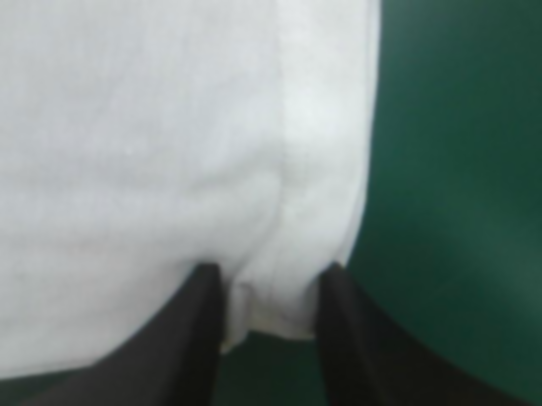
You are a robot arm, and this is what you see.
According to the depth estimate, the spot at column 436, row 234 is 12 centimetres from the camera.
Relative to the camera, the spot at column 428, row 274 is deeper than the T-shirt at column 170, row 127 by 2 centimetres.
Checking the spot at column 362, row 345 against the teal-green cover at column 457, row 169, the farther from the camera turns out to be the teal-green cover at column 457, row 169.
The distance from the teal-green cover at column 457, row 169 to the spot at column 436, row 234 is 2 centimetres.
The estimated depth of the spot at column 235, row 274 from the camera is 11 centimetres.
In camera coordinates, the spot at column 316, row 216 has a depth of 11 centimetres.
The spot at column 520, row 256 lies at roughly 13 centimetres from the camera.
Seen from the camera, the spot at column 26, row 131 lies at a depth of 10 centimetres.
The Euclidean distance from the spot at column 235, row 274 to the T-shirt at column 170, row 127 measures 4 centimetres.
